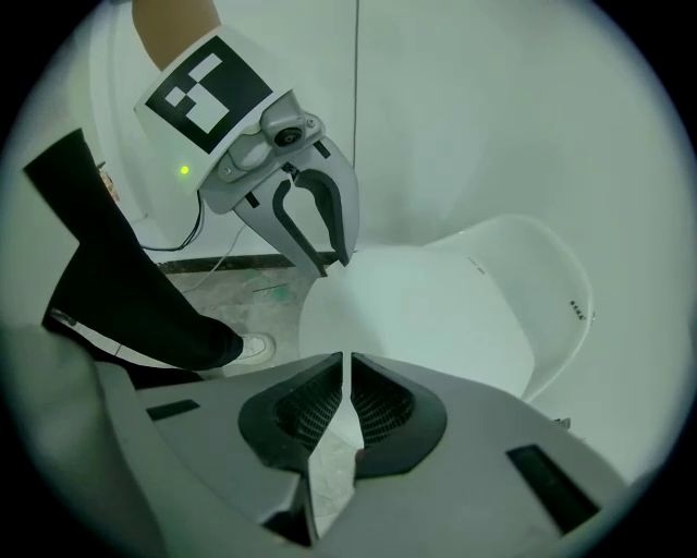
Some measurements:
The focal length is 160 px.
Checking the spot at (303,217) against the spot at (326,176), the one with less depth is the spot at (326,176).
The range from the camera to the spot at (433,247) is 0.37 m.
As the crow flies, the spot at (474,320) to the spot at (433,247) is 0.19 m.
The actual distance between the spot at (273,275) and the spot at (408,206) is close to 0.68 m.
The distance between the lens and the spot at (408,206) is 0.68 m.
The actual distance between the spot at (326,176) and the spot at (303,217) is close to 0.53 m.
